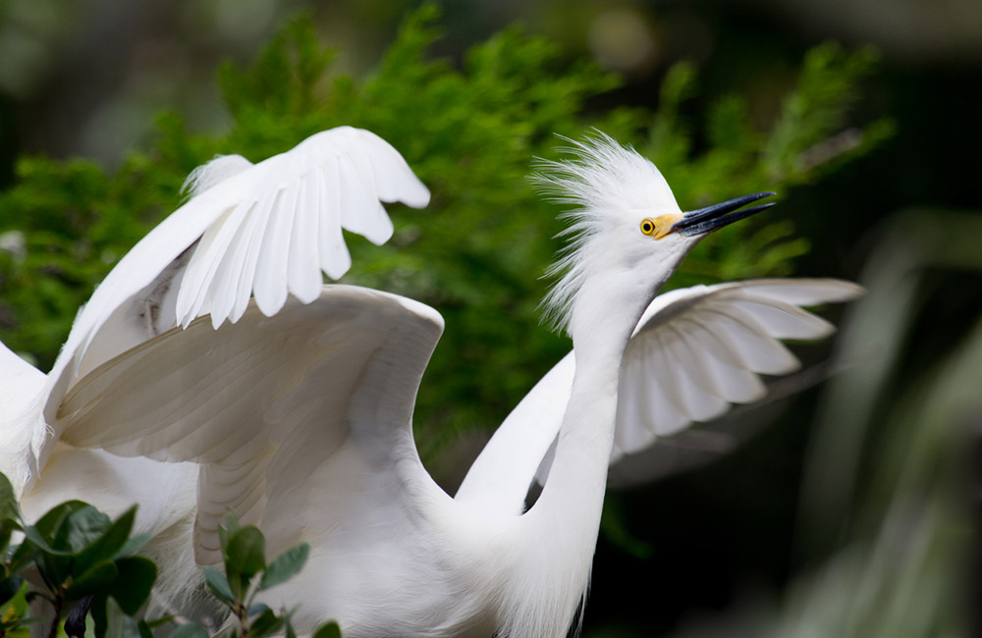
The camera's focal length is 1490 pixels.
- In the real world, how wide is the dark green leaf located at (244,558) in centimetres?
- 3.0 cm.
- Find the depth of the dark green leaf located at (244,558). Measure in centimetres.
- 105.9 cm.
